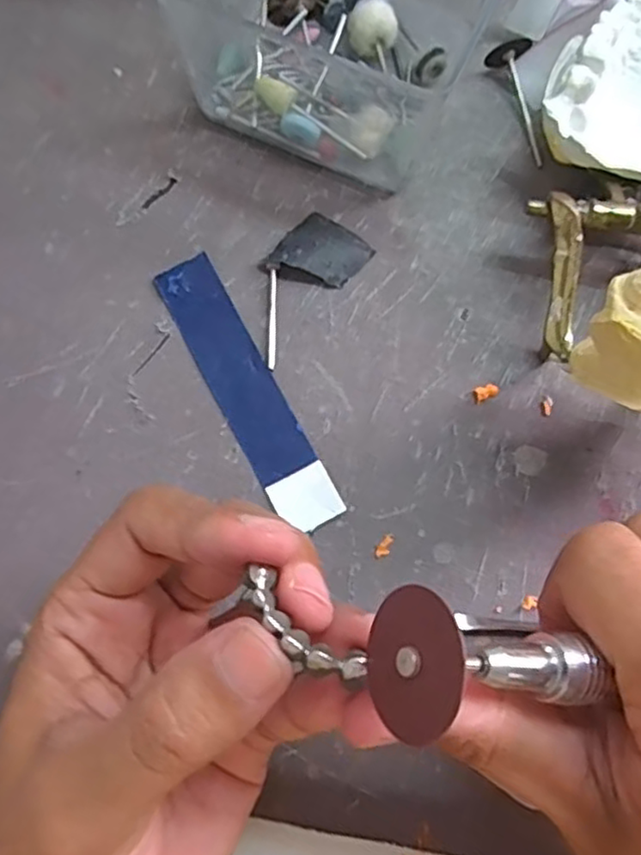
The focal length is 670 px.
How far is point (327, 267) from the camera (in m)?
0.23
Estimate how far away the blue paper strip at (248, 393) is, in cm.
22.8
